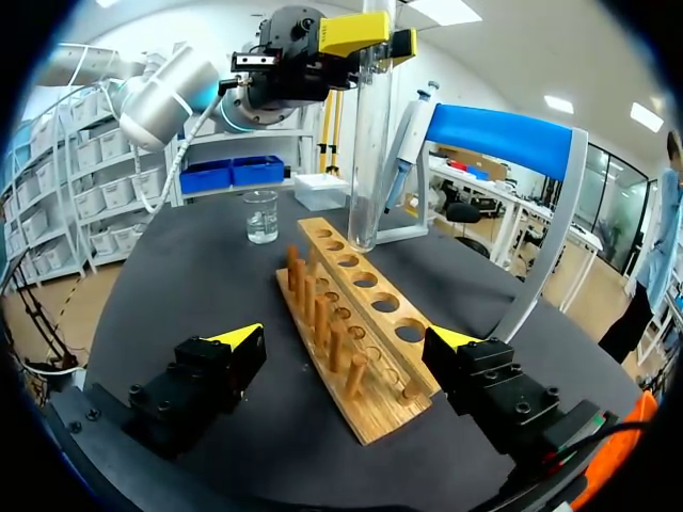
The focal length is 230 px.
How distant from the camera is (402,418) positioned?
138mm

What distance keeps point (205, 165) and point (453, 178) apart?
2228mm

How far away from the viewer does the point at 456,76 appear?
2.529 meters

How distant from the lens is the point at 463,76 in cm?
257.6

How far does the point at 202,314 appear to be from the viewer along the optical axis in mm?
229

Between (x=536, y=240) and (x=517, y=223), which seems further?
(x=536, y=240)

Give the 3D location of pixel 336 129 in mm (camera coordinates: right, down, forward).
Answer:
(-87, -1094, 1859)

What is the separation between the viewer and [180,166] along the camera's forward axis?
1.405 m

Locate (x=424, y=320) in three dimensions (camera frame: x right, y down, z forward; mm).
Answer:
(54, 50, 145)

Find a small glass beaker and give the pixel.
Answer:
(260, 218)

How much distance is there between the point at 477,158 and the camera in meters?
2.574

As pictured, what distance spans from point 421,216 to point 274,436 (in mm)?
455

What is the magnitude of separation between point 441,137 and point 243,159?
2.089 meters

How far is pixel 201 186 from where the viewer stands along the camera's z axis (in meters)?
1.401

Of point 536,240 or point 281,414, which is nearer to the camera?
point 281,414

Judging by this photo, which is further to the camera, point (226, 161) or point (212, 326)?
point (226, 161)

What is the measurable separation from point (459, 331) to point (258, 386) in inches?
9.18

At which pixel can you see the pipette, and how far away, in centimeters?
(413, 126), 28.3 centimeters

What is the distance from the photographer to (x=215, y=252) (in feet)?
1.156
